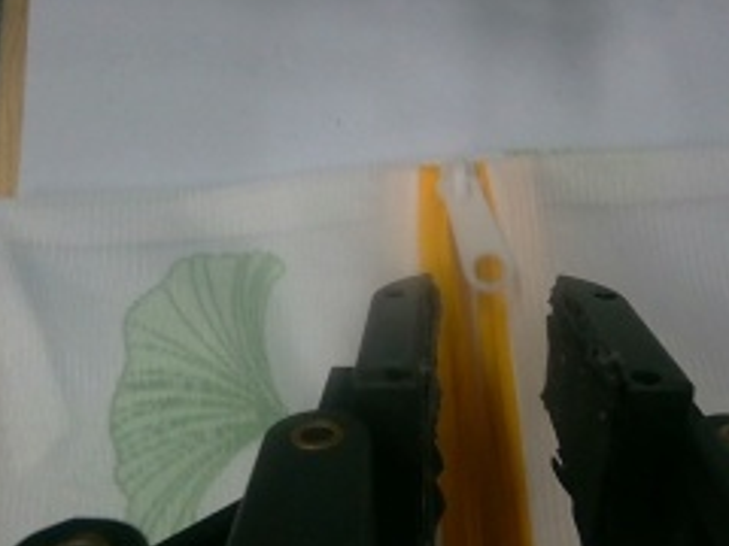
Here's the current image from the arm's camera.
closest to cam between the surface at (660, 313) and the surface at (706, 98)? the surface at (660, 313)
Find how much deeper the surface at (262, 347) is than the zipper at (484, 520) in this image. 21 mm
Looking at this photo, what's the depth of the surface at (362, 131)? 138 mm
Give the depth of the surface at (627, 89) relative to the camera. 135 mm
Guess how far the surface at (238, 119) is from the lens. 141 mm
